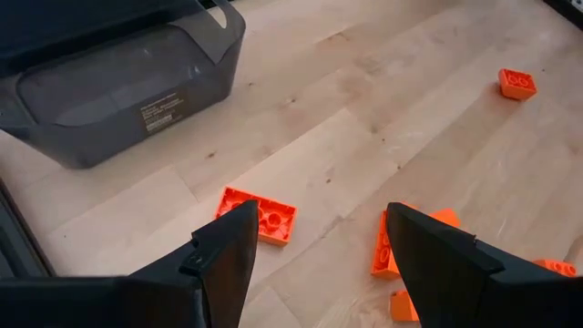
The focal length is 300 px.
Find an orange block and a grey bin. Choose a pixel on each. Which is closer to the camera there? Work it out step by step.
Orange block: at (516, 81), depth ≈ 40.2 cm
Grey bin: at (100, 98), depth ≈ 29.1 cm
Compare the depths: 29.1 < 40.2
Closer: grey bin
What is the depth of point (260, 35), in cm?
37.0
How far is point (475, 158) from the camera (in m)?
0.357
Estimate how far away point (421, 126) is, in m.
0.361
